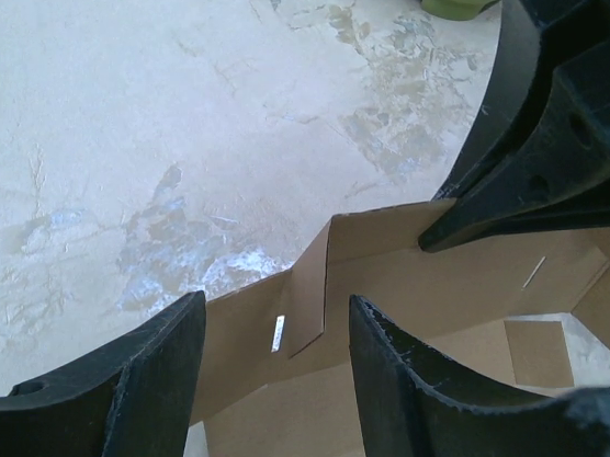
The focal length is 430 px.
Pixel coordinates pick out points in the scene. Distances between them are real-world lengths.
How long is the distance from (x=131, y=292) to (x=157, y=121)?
0.14m

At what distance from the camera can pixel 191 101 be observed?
0.36 m

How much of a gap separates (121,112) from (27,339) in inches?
7.24

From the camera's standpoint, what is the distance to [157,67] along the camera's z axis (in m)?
0.37

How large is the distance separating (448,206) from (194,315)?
0.10m

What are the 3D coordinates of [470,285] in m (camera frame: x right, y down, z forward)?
(0.094, 0.033, 0.245)

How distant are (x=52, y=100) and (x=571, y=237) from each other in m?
0.38

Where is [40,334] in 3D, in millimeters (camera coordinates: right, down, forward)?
(-161, 65, 255)

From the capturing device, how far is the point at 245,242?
12.19 inches

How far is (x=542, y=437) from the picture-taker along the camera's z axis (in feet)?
0.13

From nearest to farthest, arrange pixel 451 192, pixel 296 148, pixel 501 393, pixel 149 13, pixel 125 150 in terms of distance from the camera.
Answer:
pixel 501 393
pixel 451 192
pixel 125 150
pixel 296 148
pixel 149 13

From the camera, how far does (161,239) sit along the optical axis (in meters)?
0.30

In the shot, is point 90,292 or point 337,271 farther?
point 90,292

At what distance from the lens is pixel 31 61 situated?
0.35 meters

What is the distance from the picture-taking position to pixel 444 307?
25.6 centimetres

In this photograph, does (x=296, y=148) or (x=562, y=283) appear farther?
(x=296, y=148)

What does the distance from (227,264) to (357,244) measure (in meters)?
0.15

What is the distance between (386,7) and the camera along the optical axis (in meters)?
0.47

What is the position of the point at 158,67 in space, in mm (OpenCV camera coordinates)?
(-127, -140, 370)

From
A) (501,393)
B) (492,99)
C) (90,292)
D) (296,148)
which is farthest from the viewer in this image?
(296,148)

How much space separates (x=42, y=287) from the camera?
268 millimetres

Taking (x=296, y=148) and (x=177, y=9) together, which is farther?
(x=177, y=9)

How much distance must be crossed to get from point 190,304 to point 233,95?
0.28m
